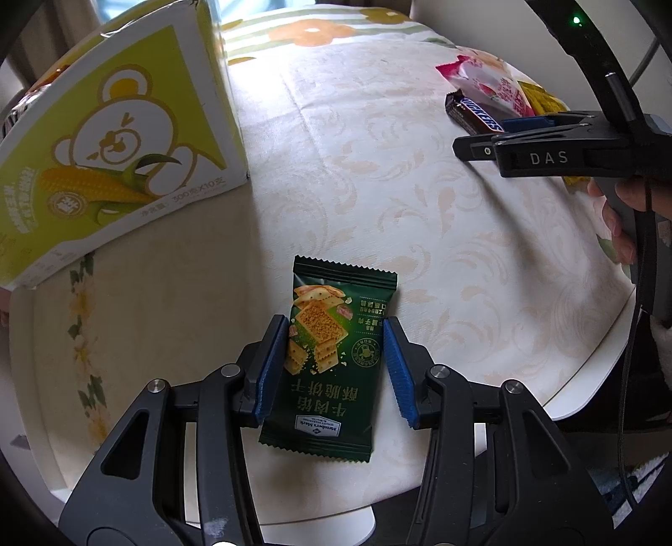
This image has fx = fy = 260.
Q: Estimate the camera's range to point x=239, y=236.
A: About 144 mm.
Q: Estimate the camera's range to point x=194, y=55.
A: About 73 mm.
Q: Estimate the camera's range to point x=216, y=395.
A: About 63 mm.
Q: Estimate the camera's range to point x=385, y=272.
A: About 131 mm.
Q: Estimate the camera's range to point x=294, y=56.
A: About 235 mm.
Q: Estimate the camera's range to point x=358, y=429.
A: About 96 mm.
